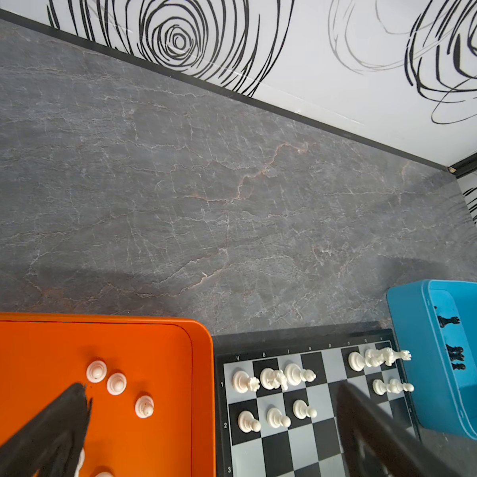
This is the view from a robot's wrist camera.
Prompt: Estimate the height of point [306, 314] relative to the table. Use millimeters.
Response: 0 mm

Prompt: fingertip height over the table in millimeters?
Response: 173 mm

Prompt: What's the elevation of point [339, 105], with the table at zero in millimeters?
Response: 19 mm

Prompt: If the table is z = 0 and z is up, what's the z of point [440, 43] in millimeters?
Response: 158 mm

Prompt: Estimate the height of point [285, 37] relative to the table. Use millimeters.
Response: 75 mm

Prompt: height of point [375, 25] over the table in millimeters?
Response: 136 mm

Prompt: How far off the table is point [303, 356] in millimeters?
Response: 17 mm

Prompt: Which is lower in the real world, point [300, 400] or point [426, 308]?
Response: Point [300, 400]

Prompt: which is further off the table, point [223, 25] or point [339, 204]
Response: Point [223, 25]

